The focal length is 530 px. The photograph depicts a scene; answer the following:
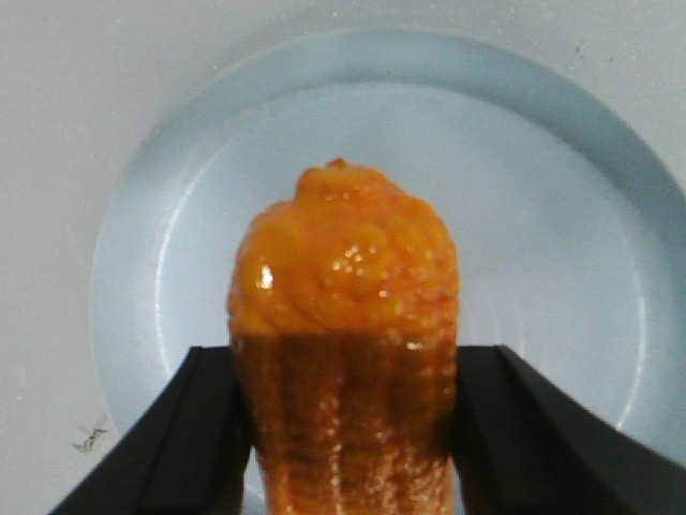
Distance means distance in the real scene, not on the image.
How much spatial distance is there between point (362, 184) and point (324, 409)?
4.0 cm

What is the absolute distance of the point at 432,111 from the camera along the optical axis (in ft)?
0.497

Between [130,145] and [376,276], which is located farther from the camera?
[130,145]

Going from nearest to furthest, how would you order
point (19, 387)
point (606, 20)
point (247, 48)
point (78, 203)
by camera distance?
1. point (606, 20)
2. point (247, 48)
3. point (78, 203)
4. point (19, 387)

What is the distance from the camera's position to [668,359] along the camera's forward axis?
15.3 centimetres

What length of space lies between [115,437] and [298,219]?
0.513 feet

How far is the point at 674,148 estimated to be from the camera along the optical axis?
0.464ft

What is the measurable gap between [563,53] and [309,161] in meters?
0.076

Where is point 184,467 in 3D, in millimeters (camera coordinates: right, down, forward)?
(-22, 32, 77)

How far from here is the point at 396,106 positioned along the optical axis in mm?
153

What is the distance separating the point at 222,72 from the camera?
0.531 feet

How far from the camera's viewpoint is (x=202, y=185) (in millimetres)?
172

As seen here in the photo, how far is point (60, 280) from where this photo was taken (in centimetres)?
19.3

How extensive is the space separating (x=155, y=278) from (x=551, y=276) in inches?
5.06

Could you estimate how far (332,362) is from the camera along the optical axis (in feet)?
0.295

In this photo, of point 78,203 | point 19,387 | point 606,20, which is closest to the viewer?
point 606,20

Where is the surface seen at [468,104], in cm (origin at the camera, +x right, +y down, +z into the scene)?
(3.6, -4.0, 14.9)

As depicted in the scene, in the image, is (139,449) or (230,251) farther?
(230,251)

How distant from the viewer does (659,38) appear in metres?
0.137

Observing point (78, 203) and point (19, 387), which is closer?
point (78, 203)

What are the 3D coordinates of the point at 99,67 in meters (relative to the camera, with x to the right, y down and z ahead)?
(-0.077, -0.057, 0.171)

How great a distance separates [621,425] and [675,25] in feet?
0.370
